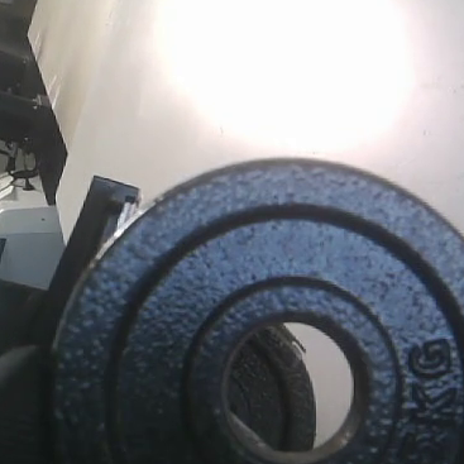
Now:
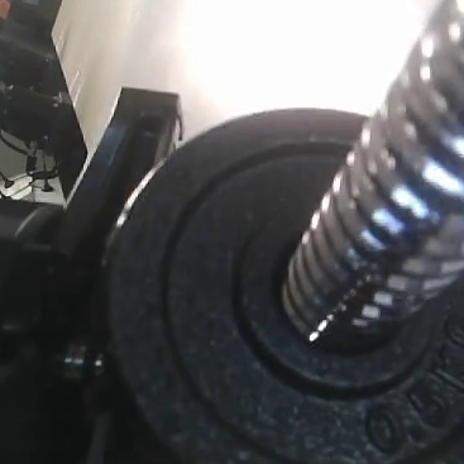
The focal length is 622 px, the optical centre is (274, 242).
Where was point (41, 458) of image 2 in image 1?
on the gripper
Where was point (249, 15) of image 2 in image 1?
[203, 51]
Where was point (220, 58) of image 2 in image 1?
[180, 87]
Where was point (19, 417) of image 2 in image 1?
on the gripper
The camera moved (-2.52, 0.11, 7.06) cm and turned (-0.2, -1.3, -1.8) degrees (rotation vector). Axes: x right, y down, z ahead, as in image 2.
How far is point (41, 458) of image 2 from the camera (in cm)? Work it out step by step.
Same point in image 1: it moves with the camera, so can't triangulate
Depth ≈ 9.0 cm
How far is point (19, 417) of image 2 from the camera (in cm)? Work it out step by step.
Same point in image 1: it moves with the camera, so can't triangulate
Depth ≈ 8.3 cm
